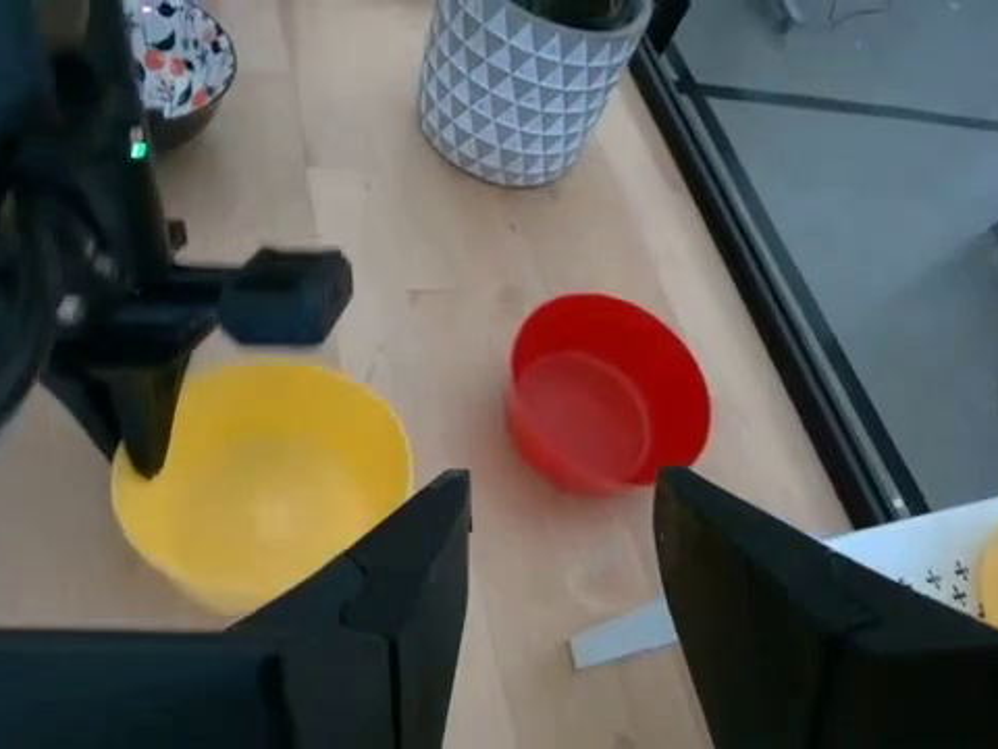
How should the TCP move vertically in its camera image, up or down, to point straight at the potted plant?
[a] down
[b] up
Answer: [b] up
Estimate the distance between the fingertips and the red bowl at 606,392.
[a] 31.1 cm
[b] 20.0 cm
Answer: [a] 31.1 cm
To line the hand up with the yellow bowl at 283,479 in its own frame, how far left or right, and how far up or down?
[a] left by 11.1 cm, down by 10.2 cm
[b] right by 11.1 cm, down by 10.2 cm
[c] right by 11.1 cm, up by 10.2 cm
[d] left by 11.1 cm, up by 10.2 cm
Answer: [a] left by 11.1 cm, down by 10.2 cm
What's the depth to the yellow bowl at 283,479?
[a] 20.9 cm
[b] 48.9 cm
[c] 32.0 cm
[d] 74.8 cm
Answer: [c] 32.0 cm
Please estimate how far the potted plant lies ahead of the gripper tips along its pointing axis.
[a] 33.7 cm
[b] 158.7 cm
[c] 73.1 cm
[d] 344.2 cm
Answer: [a] 33.7 cm
